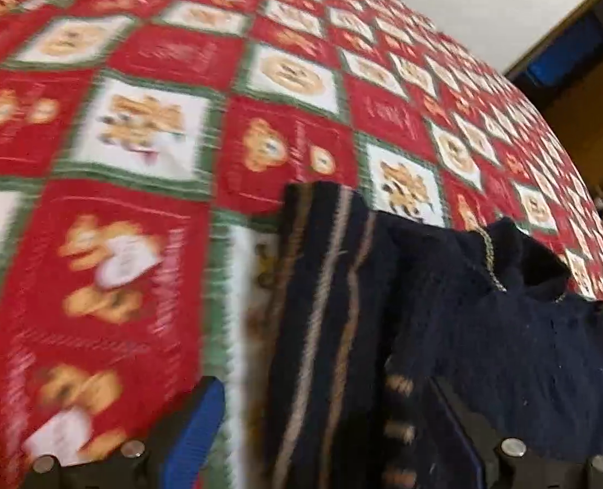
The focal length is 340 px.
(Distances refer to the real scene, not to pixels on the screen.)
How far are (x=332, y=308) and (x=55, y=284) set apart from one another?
0.124 meters

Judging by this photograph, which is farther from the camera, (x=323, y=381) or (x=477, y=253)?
(x=477, y=253)

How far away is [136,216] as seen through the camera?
0.498 ft

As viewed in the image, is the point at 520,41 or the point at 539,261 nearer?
the point at 539,261

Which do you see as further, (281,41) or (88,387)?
(281,41)

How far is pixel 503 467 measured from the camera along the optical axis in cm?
5.6

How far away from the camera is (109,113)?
17.1cm

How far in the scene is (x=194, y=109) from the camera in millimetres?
200

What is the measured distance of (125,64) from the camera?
19.5cm

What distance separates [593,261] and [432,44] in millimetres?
624

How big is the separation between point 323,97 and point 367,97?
0.194 feet

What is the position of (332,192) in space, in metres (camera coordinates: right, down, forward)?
(0.014, -0.025, 0.157)

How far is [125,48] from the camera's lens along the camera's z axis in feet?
0.666

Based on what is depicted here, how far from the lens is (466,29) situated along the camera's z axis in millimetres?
1618

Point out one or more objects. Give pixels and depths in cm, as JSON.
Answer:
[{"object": "bed", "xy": [139, 260], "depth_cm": 14.2}]

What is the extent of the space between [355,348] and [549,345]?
202 mm

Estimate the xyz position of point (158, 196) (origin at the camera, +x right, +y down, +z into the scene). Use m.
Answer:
(-0.075, -0.027, 0.163)

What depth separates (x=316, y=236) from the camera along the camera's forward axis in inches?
5.85
